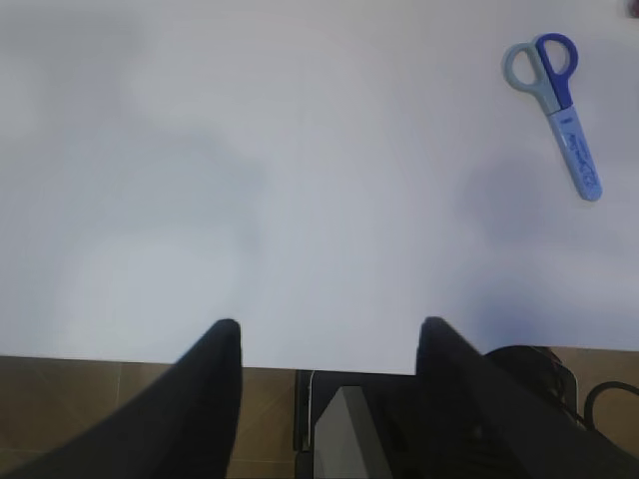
The range from the camera to the spot at (x=471, y=185) is 35.3 cm.
The spot at (x=109, y=289) and the spot at (x=463, y=330) sit about 24.8 cm from each other.
The spot at (x=463, y=330) sits 35.0 cm from the camera.
In the real scene, the spot at (x=415, y=213) and the spot at (x=12, y=43) are separated by 30.2 cm, point to point.
In this image, the depth of the spot at (x=29, y=444) is roughly 114.5 cm.
